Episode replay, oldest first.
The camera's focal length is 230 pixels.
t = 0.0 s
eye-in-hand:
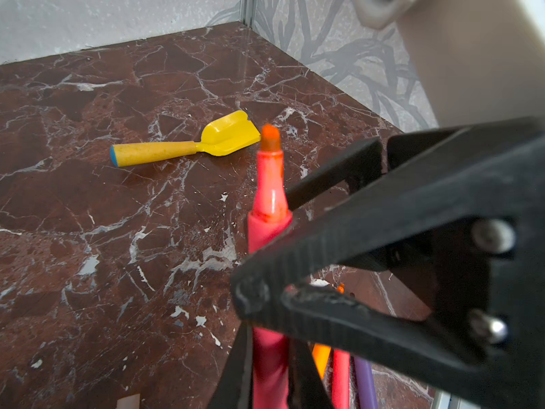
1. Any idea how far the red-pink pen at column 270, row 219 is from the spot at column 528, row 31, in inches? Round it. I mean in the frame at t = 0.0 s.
3
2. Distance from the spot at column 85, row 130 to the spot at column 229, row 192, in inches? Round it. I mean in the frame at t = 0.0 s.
9
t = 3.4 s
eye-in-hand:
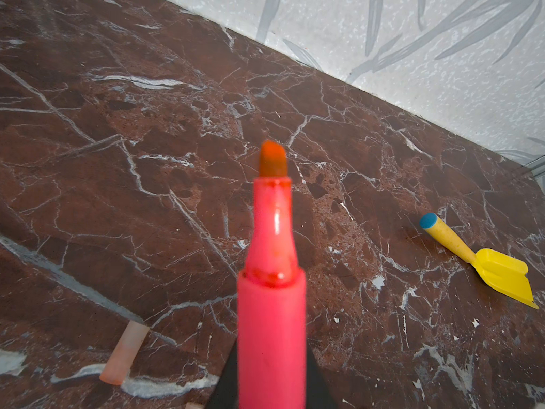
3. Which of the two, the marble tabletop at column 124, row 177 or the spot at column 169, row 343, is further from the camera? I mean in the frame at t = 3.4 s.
marble tabletop at column 124, row 177
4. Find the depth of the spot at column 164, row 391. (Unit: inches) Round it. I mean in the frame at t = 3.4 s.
7
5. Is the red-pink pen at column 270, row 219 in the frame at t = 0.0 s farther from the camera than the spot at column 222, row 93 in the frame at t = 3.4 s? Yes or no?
No.
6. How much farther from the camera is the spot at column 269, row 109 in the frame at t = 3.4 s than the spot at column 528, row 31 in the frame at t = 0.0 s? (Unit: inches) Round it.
11
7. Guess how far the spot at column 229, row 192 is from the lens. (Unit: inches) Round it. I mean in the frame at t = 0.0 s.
12
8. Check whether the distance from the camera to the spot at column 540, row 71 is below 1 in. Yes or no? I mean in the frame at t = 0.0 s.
No.
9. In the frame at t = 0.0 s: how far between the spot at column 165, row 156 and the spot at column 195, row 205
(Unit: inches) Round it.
3
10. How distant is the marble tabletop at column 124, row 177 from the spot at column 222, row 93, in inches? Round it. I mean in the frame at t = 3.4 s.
7
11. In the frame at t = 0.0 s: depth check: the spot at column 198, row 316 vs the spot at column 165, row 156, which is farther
spot at column 165, row 156
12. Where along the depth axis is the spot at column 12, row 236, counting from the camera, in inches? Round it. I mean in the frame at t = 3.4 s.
7
